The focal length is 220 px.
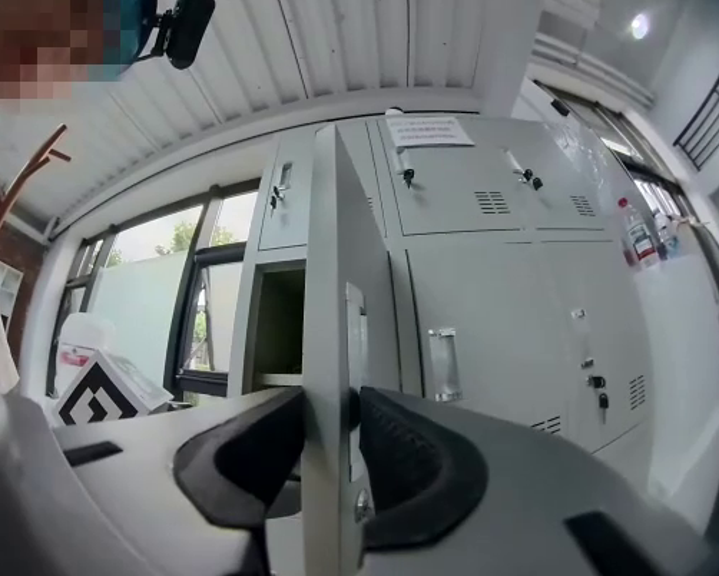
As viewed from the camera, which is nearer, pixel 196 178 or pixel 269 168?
pixel 269 168

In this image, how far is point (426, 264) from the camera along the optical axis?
368 mm

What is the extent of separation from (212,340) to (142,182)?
1.66 meters

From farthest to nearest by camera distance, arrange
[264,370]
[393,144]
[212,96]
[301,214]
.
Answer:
1. [212,96]
2. [393,144]
3. [301,214]
4. [264,370]

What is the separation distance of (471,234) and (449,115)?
0.45 metres

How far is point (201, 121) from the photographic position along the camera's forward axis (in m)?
1.17

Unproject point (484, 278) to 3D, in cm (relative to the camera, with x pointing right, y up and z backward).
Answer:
(21.6, 1.5, -35.2)

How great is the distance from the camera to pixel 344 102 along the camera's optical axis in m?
1.17

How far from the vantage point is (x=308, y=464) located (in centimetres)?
9.0

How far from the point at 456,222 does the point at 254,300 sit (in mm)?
412

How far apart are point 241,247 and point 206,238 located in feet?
1.30

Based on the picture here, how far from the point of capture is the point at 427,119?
1.719 feet

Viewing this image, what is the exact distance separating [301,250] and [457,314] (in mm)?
296

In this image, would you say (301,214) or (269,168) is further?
(269,168)

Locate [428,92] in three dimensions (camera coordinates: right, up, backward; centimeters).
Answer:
(52.4, 134.7, -117.8)

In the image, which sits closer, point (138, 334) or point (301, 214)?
point (301, 214)

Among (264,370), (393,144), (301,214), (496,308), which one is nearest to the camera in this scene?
(496,308)

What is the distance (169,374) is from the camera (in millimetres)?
946

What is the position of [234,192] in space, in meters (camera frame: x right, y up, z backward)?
(-1.019, 0.791, -1.510)

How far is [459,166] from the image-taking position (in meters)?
0.45

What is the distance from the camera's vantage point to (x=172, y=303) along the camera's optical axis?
47.54 inches

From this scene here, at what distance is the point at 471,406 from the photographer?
0.934ft

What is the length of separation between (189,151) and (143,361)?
165.5cm
